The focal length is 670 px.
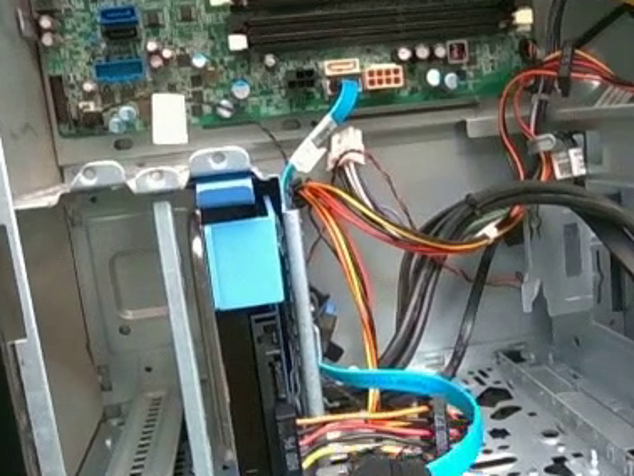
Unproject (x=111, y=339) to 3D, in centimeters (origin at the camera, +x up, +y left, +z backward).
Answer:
(-5.3, 10.8, -35.3)

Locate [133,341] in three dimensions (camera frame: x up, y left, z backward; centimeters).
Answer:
(-5.5, 9.7, -35.5)

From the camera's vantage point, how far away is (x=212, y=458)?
0.703 feet

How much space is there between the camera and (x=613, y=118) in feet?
0.943

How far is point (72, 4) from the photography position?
31.4cm

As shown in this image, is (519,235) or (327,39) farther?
(519,235)

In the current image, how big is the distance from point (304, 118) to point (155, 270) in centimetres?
11.2

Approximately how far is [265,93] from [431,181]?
103mm

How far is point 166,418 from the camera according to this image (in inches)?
12.34

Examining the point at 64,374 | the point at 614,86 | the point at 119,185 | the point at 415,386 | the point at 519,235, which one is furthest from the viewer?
the point at 519,235

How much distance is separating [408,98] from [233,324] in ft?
0.598

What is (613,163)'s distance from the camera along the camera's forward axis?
29.3 cm

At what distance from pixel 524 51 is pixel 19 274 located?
0.267 meters

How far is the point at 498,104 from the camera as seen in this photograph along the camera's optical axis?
0.334 m

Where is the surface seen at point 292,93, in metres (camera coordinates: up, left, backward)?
(0.072, 0.012, -0.331)

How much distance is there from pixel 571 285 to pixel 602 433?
0.080 metres

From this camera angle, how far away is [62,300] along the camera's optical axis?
311 mm

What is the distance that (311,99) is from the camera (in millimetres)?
334

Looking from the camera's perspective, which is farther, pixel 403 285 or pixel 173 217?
pixel 403 285

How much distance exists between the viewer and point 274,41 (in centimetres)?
32.2

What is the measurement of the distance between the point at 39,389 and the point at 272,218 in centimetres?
8.2

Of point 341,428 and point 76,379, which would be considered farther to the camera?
point 76,379

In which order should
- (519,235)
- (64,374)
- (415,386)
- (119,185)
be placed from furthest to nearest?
1. (519,235)
2. (64,374)
3. (415,386)
4. (119,185)
